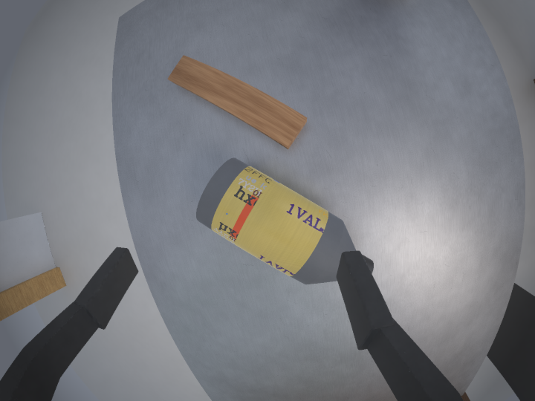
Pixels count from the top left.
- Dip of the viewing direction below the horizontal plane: 78 degrees
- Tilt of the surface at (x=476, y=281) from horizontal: 0 degrees
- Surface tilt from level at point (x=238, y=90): 0 degrees
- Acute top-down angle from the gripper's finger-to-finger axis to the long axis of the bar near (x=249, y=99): 35 degrees
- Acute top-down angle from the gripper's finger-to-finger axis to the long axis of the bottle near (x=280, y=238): 30 degrees
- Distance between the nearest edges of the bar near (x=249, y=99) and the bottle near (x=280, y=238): 3.0 cm
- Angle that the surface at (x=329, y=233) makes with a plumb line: 48 degrees
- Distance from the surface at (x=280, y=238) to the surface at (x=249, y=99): 12.6 cm
